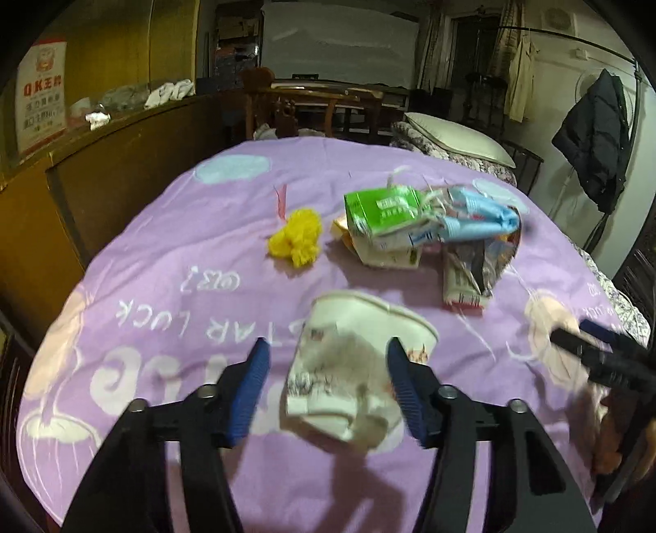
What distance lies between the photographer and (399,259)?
0.773 ft

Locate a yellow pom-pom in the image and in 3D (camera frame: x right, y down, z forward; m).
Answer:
[297, 238], at (-0.028, -0.036, 0.220)

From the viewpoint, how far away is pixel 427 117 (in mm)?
1150

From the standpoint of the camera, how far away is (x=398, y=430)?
13.8cm

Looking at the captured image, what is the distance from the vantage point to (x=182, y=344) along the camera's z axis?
168 millimetres

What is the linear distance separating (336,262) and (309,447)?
0.17 meters

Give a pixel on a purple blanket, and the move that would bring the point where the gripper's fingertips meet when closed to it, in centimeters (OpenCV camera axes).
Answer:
(172, 254), offset (-16.9, -6.1, 10.3)

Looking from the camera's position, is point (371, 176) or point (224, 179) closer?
point (224, 179)

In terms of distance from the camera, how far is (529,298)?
237 millimetres

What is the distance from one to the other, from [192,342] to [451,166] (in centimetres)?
68.6

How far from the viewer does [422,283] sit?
0.779 ft

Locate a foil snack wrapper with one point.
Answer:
(472,275)

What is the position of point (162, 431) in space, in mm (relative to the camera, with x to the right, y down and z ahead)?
(-52, 47, 55)

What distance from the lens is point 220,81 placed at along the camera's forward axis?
2.15 metres

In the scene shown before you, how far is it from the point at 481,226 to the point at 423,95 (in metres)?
3.25

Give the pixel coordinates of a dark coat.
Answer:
(591, 144)

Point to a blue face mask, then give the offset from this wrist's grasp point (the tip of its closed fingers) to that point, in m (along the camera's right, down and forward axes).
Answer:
(480, 222), offset (0.116, -0.079, 0.035)

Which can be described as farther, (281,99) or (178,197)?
(281,99)

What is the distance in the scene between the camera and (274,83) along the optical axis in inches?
50.37

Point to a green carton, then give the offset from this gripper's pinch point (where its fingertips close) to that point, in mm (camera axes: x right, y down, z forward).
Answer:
(381, 213), offset (45, -91, 76)

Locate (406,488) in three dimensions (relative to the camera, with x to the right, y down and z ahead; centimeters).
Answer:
(4.7, 12.8, 11.0)

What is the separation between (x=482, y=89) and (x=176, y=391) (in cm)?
253.0

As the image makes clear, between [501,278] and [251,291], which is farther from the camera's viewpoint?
[501,278]
